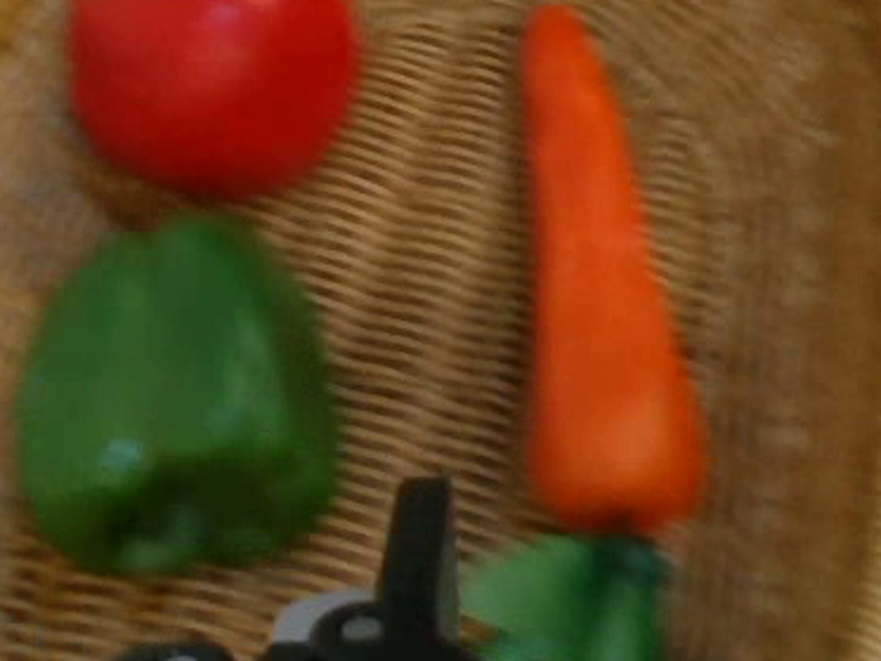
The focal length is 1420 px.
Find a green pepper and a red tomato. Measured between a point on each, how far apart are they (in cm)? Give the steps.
Green pepper: pixel (175, 411), depth ≈ 31.4 cm
Red tomato: pixel (211, 43), depth ≈ 36.3 cm
Difference across the image ≈ 8.9 cm
Depth difference = 36.3 − 31.4 = 4.9 cm
Total distance = √(difference across the image² + depth difference²) = √(8.9² + 4.9²) = 10.2 cm
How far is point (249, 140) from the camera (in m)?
0.38
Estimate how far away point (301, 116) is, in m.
0.39
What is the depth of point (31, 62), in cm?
39.7
